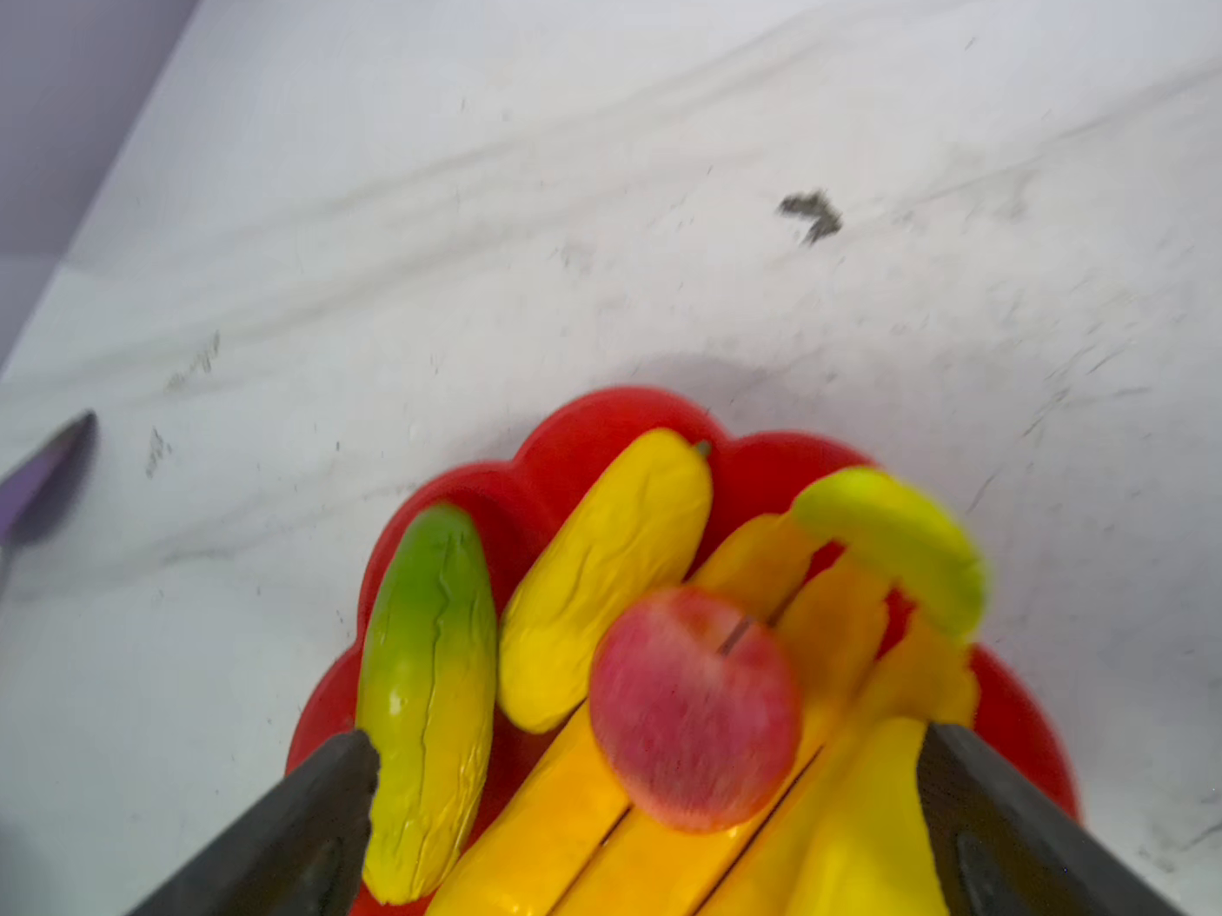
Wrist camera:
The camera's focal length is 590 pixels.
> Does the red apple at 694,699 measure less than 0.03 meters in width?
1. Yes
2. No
2
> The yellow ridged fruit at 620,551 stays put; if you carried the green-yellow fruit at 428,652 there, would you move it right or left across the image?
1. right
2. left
1
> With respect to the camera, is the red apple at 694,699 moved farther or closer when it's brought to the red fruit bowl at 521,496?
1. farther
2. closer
1
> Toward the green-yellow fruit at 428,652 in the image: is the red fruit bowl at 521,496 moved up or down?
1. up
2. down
2
